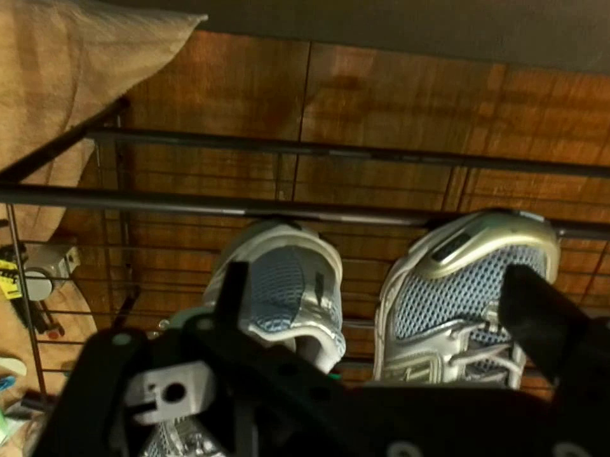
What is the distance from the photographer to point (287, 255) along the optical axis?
286 millimetres

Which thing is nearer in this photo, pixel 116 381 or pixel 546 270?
pixel 116 381

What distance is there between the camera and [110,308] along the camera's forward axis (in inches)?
28.01

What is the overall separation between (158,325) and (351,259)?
0.330 m

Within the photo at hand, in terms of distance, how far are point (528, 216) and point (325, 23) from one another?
382 mm

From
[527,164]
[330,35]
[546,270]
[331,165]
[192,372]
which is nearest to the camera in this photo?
[192,372]

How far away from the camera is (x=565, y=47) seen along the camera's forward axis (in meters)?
0.594

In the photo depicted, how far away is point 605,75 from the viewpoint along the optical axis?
2.006 ft

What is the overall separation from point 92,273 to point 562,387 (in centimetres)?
70.3

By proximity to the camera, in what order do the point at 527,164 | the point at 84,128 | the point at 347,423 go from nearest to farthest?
the point at 347,423 → the point at 84,128 → the point at 527,164

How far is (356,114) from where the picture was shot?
0.617 metres

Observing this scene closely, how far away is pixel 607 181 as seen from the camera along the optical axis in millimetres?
675

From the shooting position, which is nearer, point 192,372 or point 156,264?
point 192,372

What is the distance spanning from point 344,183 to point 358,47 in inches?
6.95

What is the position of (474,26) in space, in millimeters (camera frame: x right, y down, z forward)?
(205, -246, 576)

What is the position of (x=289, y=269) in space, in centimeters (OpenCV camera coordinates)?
(-0.9, 2.4, 27.5)

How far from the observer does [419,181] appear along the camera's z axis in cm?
65.8

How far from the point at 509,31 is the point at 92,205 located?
0.529 m

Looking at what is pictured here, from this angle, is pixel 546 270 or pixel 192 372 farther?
pixel 546 270

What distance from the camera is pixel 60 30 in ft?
1.754

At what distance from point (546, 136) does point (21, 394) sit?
0.905 metres

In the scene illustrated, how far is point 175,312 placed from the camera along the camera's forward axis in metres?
0.734

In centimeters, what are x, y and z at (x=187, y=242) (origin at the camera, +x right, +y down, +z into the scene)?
(-17.3, 2.1, 67.8)
